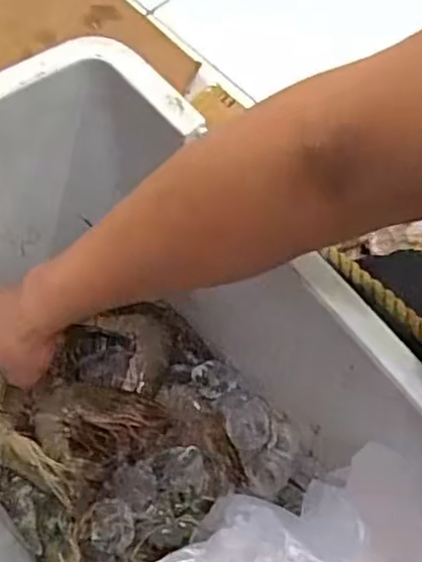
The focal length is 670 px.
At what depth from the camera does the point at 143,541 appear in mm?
515

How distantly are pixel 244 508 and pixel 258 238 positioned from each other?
216 millimetres

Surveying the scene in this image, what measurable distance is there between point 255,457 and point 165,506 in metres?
0.087

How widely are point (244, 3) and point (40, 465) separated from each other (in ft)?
2.297

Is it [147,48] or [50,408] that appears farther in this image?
[147,48]

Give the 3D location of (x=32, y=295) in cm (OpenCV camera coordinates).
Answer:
(-11.6, 1.0, 43.3)

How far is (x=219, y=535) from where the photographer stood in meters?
0.466

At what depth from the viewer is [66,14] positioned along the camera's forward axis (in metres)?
0.933

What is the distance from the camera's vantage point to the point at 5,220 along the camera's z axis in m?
0.528

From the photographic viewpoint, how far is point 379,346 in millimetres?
389

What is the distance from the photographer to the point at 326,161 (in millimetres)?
308

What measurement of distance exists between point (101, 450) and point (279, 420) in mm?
157

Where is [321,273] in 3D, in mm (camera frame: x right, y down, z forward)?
(64, -2, 406)

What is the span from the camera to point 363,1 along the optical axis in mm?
986

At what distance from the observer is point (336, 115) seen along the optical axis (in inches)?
11.90

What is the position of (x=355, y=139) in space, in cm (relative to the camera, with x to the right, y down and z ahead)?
(6.0, -5.7, 29.7)

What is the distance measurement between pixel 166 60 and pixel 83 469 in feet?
1.847

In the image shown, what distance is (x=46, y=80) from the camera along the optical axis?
0.448m

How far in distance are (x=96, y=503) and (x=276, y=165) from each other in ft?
1.156
